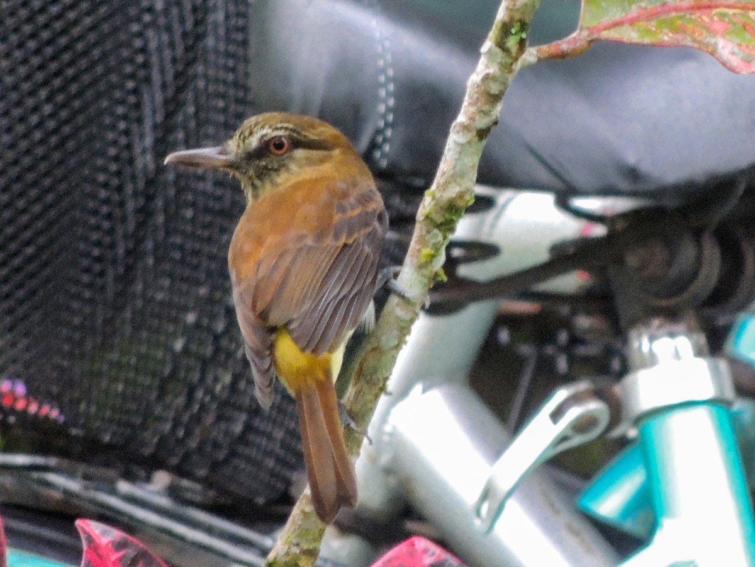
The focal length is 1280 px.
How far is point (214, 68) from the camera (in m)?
0.632
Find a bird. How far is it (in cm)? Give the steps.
Pixel: (301, 272)
Edge pixels: (283, 114), (328, 520)
Span in pixels = sqrt((328 - 283)^2 + (520 - 114)^2) = 408 px
Real span: about 15.0 cm
Depth = focal length * real span / span in pixels = 1280 * 15.0 / 408 = 47.1 cm
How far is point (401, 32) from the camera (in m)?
0.654
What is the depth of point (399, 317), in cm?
37.1
